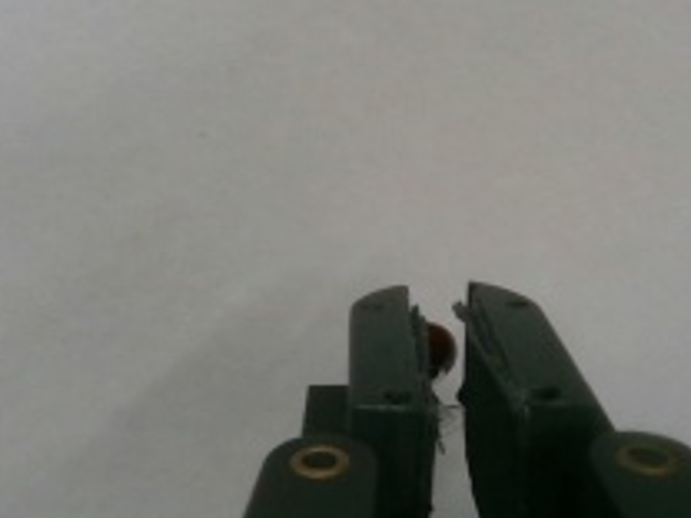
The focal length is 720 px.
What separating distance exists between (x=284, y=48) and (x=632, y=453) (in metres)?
0.128

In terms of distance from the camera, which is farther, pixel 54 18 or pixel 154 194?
pixel 54 18

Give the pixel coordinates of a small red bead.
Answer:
[440,343]

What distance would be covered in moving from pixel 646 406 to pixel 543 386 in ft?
0.228

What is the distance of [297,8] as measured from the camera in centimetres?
17.5

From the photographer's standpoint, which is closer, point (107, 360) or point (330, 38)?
point (107, 360)

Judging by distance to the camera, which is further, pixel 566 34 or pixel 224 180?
pixel 566 34

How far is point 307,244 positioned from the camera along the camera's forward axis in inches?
5.70

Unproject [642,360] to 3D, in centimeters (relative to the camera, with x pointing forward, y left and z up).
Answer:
(13.7, -5.8, -2.0)

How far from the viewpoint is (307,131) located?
158mm

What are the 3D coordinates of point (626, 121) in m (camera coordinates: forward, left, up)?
(0.166, -0.064, 0.031)

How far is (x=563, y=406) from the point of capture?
7.1 cm

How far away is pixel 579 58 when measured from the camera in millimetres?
174

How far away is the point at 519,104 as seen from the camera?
166 mm

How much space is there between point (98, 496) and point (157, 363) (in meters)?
0.025

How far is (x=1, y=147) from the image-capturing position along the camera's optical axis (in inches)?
5.94

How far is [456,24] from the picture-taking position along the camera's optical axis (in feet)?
0.579

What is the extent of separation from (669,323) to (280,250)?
79 millimetres
